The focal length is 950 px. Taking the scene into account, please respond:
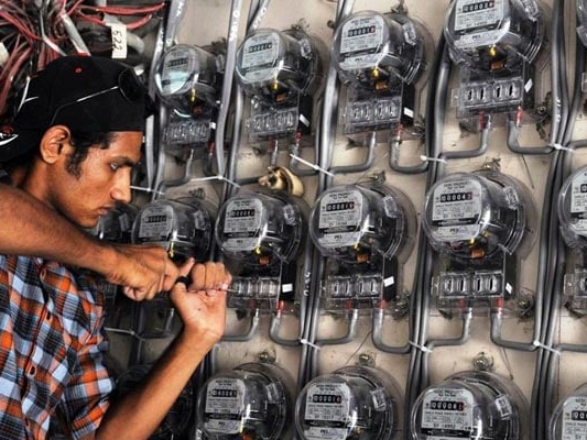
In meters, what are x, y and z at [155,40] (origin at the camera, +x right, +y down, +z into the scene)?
(-0.33, -0.43, 2.26)

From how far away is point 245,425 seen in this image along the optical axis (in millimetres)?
1797

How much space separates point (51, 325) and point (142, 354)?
45 centimetres

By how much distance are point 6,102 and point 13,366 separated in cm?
88

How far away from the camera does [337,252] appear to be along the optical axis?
5.82ft

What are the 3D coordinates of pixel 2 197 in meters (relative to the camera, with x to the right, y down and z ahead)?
(-0.41, -0.03, 1.35)

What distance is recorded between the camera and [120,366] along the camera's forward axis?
2.13m

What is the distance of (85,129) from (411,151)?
617 millimetres

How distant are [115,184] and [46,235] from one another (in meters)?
0.30

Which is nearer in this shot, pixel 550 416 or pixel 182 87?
pixel 550 416

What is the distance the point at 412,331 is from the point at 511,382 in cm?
19

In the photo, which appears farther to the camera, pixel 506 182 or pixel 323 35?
pixel 323 35

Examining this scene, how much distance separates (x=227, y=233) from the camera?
189 centimetres

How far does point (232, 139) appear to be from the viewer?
2.05m

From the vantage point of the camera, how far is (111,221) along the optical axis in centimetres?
215

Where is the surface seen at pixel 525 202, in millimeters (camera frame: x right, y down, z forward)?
(406, -30, 1664)

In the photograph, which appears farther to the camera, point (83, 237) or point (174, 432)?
point (174, 432)

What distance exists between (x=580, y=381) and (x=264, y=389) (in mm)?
594

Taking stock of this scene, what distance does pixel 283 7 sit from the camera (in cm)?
207

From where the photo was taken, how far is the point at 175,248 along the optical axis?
199 cm

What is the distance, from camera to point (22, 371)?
161 centimetres
